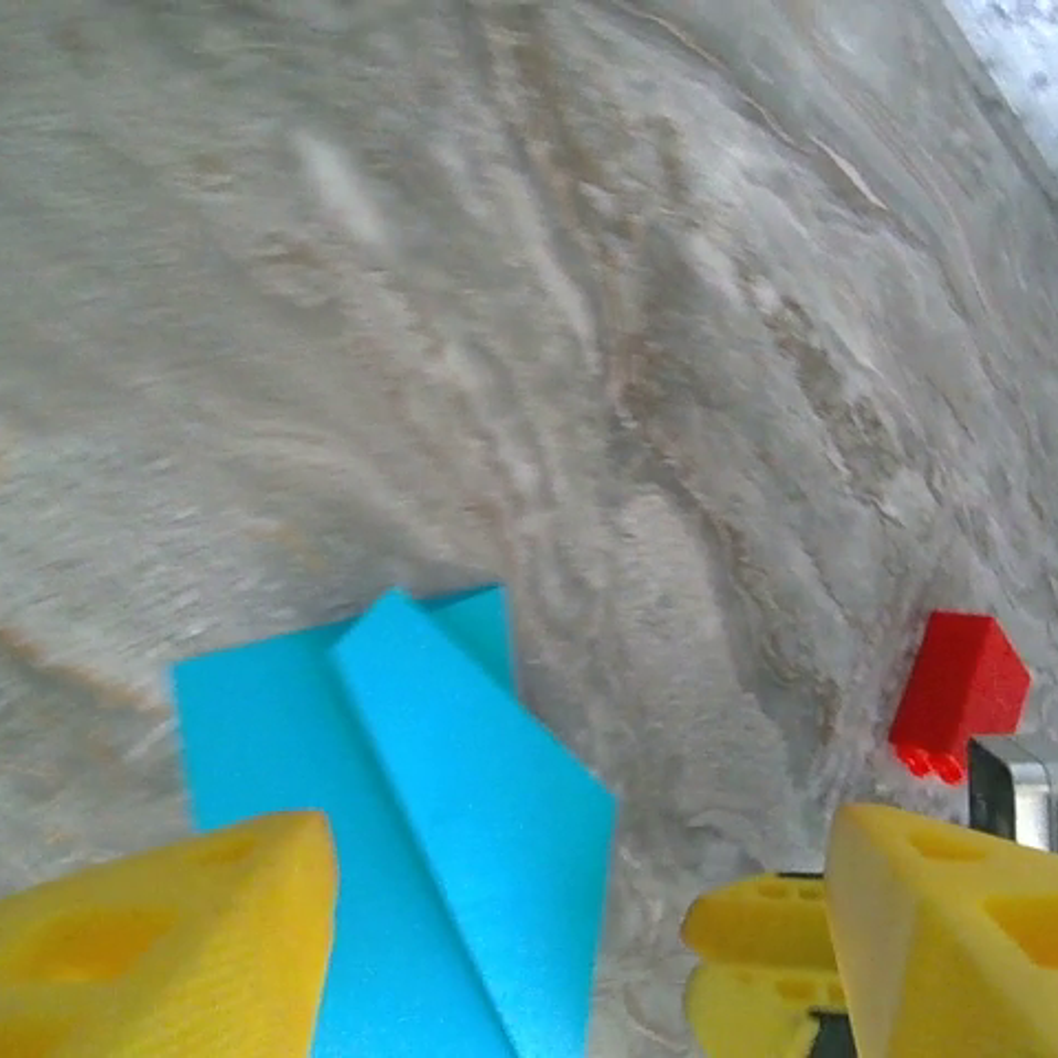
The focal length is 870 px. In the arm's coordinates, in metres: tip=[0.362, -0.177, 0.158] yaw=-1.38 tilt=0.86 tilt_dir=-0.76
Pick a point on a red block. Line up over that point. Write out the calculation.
Red block: at (966, 688)
Where the gripper would land: (151, 689)
Error right in the image ~ 0.358 m
Error up in the image ~ -0.039 m
Image right, in the arm's axes = (cos(yaw), sin(yaw)) = (cos(-1.38), sin(-1.38)) = (0.190, -0.982)
Image up, in the arm's axes = (-sin(yaw), cos(yaw)) = (0.982, 0.190)
Move = error right * image right + error up * image up = 0.358 * (0.190, -0.982) + (-0.039) * (0.982, 0.190) = (0.030, -0.359) m
Target = tip + move = (0.362, -0.177) + (0.030, -0.359) = (0.392, -0.536) m
Length of the move = sqrt(0.030**2 + (-0.359)**2) = 0.360 m
Already lined up (within 0.02 m)? 0.360 >= 0.02, so no
